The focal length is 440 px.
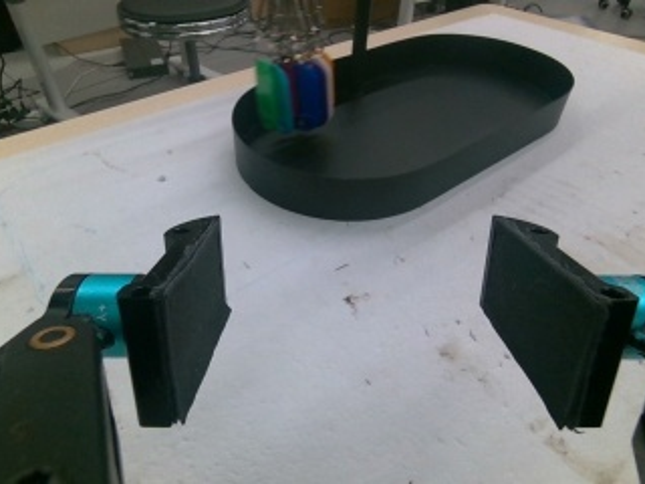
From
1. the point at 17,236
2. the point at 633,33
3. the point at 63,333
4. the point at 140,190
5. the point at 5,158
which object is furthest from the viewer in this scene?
the point at 633,33

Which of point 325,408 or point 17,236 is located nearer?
point 325,408

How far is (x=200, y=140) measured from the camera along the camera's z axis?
0.33 metres

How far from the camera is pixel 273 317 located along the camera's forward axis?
20.6 centimetres

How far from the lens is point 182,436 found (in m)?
0.16

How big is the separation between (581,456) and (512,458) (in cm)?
2.6

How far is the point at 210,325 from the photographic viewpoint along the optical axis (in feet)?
0.31

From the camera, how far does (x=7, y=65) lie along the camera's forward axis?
194.0 cm

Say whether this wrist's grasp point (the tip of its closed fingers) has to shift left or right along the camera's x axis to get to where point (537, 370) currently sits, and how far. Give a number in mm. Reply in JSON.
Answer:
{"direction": "right", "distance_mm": 35}

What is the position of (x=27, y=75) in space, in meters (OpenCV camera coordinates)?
(-1.258, -0.708, 1.830)

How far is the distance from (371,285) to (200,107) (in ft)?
0.76

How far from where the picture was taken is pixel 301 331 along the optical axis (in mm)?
201

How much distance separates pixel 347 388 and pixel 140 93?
190.2 cm

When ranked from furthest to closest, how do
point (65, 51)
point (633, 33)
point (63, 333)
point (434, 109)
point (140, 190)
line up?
point (633, 33) → point (65, 51) → point (434, 109) → point (140, 190) → point (63, 333)

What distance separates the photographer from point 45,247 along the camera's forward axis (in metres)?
0.24

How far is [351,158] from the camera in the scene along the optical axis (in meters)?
0.31

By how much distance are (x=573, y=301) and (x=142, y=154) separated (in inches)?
11.75

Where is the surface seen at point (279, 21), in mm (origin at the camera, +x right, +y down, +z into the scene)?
(-26, -130, 257)

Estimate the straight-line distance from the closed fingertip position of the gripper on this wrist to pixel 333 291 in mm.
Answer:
106

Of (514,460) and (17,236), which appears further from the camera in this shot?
(17,236)

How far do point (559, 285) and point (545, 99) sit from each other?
355 mm

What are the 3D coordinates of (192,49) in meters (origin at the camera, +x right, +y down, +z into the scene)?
(-0.338, -0.499, 1.126)

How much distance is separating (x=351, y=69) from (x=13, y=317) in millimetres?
297

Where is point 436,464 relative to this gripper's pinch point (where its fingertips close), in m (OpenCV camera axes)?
(0.033, 0.074, 0.045)

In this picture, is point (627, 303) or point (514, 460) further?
point (514, 460)

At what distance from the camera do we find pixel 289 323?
0.668 ft

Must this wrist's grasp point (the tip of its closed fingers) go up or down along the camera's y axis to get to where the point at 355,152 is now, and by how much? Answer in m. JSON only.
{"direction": "up", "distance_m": 0.072}
